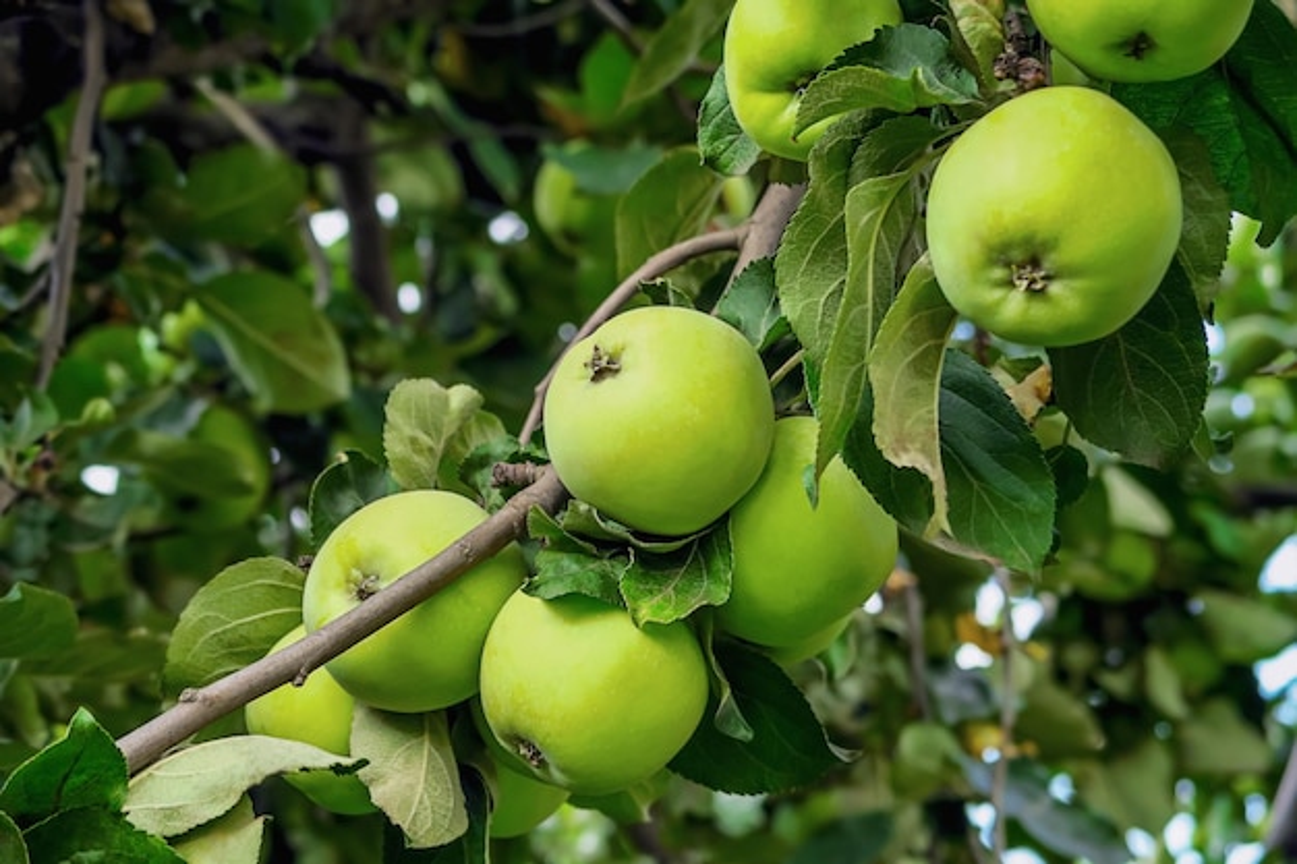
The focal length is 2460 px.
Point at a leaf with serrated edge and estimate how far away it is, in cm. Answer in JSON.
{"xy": [862, 299], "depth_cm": 71.7}
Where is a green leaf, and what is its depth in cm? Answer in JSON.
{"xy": [912, 378], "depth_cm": 71.6}
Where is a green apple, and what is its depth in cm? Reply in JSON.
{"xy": [1053, 218], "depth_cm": 66.6}
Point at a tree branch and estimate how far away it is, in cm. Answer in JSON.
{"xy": [338, 630], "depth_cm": 75.0}
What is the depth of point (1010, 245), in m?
0.672
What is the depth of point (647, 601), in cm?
75.1
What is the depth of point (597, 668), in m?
0.758
